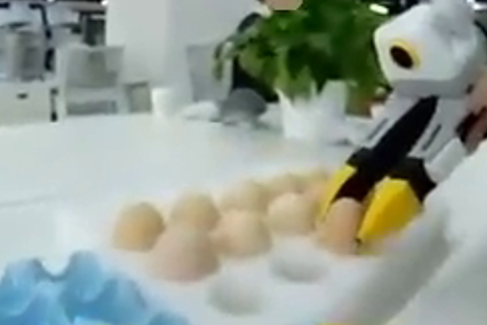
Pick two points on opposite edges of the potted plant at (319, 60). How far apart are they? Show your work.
Physical span ≈ 27.2 cm
Endpoints: (271, 13), (366, 106)
Span in pixels = √((366 − 271)² + (106 − 13)²) = 133 px
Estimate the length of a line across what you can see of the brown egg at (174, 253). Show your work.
Physical span ≈ 4.0 cm
Endpoints: (151, 253), (215, 253)
Span in pixels = 215 − 151 = 64 px
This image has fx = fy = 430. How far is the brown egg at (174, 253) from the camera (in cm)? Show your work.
Depth = focal length × physical span / span in pixels = 430 × 4.0 / 64 = 26.9 cm
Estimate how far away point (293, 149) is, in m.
0.79
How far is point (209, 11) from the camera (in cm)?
367.9
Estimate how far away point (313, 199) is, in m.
0.33
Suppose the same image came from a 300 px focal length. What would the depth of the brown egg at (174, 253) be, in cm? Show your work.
Depth = focal length × physical span / span in pixels = 300 × 4.0 / 64 = 18.8 cm
